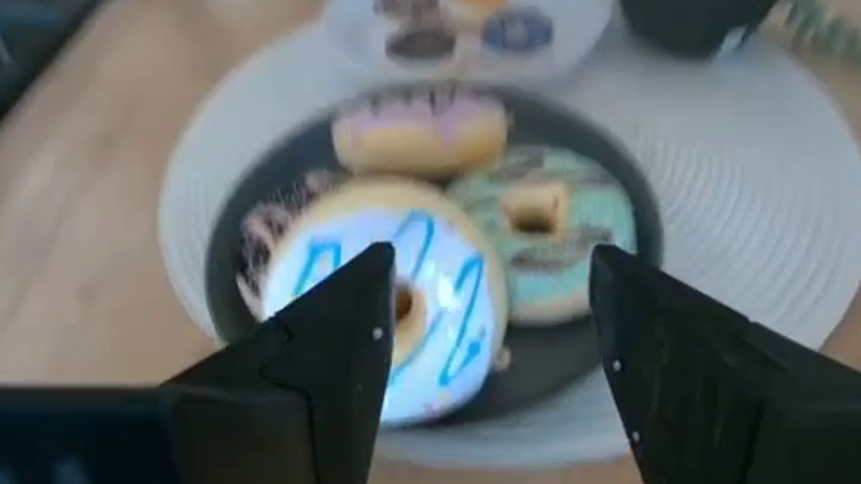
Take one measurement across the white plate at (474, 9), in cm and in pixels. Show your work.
Actual size ≈ 18.7 cm
Opposite edges: (326, 3), (611, 16)
Apparent size = sqrt((611 - 326)^2 + (16 - 3)^2) = 285 px
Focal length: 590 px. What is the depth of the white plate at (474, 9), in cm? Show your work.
Depth = focal length * actual size / apparent size = 590 * 18.7 / 285 = 38.7 cm
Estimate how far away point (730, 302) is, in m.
0.232
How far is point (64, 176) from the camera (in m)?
0.324
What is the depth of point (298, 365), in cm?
6.4
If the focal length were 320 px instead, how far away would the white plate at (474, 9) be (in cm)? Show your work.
Depth = focal length * actual size / apparent size = 320 * 18.7 / 285 = 21.0 cm
